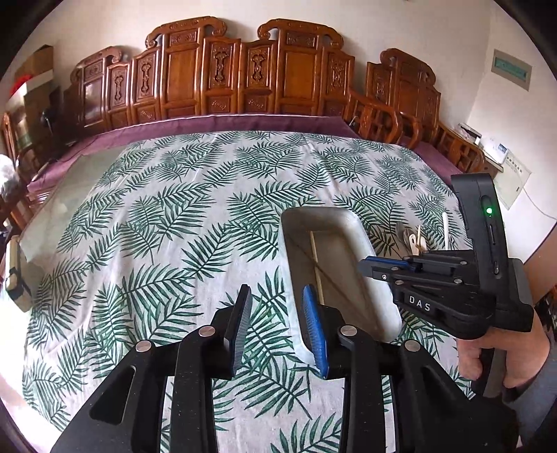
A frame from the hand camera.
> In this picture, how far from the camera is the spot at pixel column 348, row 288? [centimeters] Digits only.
29.0
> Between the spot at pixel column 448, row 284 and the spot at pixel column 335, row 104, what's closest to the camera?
spot at pixel column 448, row 284
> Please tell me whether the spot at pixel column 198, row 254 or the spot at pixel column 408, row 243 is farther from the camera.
spot at pixel column 408, row 243
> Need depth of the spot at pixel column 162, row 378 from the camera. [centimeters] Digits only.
6.3
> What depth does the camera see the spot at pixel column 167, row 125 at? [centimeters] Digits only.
94.4
